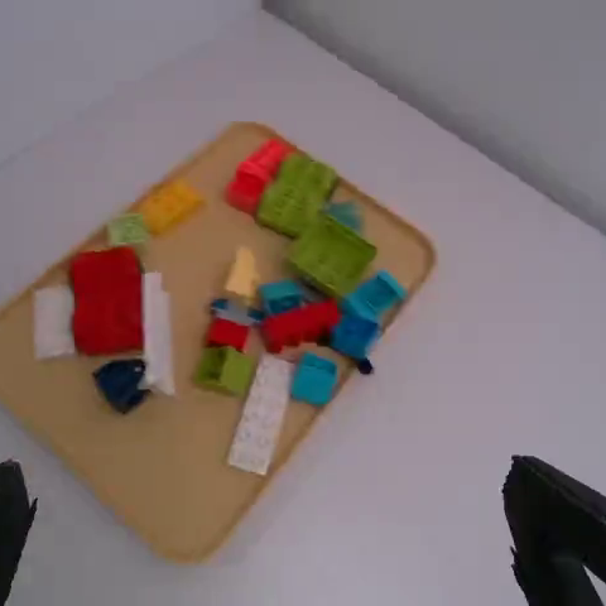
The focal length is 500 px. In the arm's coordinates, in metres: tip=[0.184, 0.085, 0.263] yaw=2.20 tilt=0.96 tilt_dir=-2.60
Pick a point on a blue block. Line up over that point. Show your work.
Blue block: at (316, 373)
Going straight down, the gripper lands at: (222, 553)
Error right in the image ≈ 0.071 m
Error up in the image ≈ 0.133 m
Image right, in the arm's axes = (cos(yaw), sin(yaw)) = (cos(2.20), sin(2.20)) = (-0.589, 0.808)
Image up, in the arm's axes = (-sin(yaw), cos(yaw)) = (-0.808, -0.589)
Move = error right · image right + error up · image up = 0.071 · (-0.589, 0.808) + 0.133 · (-0.808, -0.589) = (-0.149, -0.021) m
Goal = tip + move = (0.184, 0.085) + (-0.149, -0.021) = (0.035, 0.064) m
Length of the move = √((-0.149)² + (-0.021)²) = 0.150 m
Lined up before the move (within 0.02 m)? 0.150 ≥ 0.02, so no
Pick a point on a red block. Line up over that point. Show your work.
Red block: at (224, 333)
Going straight down, the gripper lands at: (222, 553)
Error right in the image ≈ -0.005 m
Error up in the image ≈ 0.163 m
Image right, in the arm's axes = (cos(yaw), sin(yaw)) = (cos(2.20), sin(2.20)) = (-0.589, 0.808)
Image up, in the arm's axes = (-sin(yaw), cos(yaw)) = (-0.808, -0.589)
Move = error right · image right + error up · image up = -0.005 · (-0.589, 0.808) + 0.163 · (-0.808, -0.589) = (-0.129, -0.100) m
Goal = tip + move = (0.184, 0.085) + (-0.129, -0.100) = (0.055, -0.015) m
Length of the move = √((-0.129)² + (-0.100)²) = 0.163 m
Lined up before the move (within 0.02 m)? 0.163 ≥ 0.02, so no
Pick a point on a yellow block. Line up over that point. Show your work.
Yellow block: at (176, 201)
Going straight down, the gripper lands at: (222, 553)
Error right in the image ≈ -0.056 m
Error up in the image ≈ 0.305 m
Image right, in the arm's axes = (cos(yaw), sin(yaw)) = (cos(2.20), sin(2.20)) = (-0.589, 0.808)
Image up, in the arm's axes = (-sin(yaw), cos(yaw)) = (-0.808, -0.589)
Move = error right · image right + error up · image up = -0.056 · (-0.589, 0.808) + 0.305 · (-0.808, -0.589) = (-0.213, -0.225) m
Goal = tip + move = (0.184, 0.085) + (-0.213, -0.225) = (-0.029, -0.140) m
Length of the move = √((-0.213)² + (-0.225)²) = 0.310 m
Lined up before the move (within 0.02 m)? 0.310 ≥ 0.02, so no
